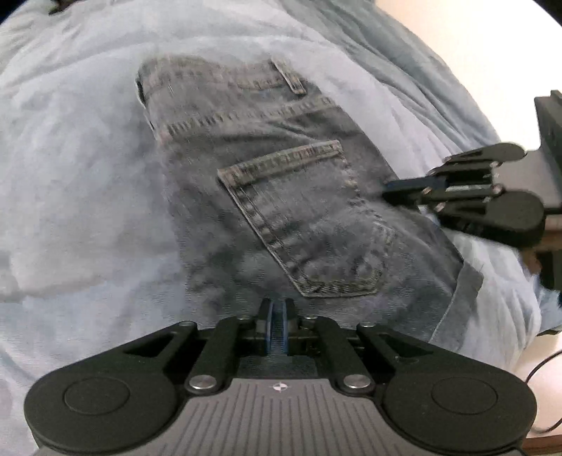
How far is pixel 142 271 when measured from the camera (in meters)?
0.153

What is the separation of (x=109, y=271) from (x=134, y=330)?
1.69 inches

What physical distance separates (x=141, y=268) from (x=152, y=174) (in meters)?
0.073

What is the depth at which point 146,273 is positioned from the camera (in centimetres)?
15.3

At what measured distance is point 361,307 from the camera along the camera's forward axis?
17.2cm

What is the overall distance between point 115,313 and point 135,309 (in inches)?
0.59

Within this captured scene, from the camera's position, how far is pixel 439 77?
558 mm

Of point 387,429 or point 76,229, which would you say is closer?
point 387,429

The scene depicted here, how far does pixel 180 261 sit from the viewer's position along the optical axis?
6.42 inches

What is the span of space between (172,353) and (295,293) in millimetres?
104

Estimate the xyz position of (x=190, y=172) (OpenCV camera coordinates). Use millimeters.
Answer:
(-61, -46, 163)

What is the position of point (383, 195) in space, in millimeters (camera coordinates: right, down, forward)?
(91, -41, 219)

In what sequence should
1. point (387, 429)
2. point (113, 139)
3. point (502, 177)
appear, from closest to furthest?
point (387, 429)
point (502, 177)
point (113, 139)

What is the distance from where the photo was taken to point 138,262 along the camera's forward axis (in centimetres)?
15.4

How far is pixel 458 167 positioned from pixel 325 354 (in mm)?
203

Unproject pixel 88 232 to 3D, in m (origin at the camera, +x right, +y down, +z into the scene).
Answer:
(-0.138, -0.007, 0.148)

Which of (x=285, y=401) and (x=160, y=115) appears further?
(x=160, y=115)

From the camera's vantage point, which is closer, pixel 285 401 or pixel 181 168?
pixel 285 401

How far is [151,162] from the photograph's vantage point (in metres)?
0.179

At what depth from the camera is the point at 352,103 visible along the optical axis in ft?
0.877

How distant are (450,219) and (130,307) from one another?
226 millimetres

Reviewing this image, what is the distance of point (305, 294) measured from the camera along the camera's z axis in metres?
0.164

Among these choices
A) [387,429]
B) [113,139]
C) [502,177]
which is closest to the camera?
[387,429]
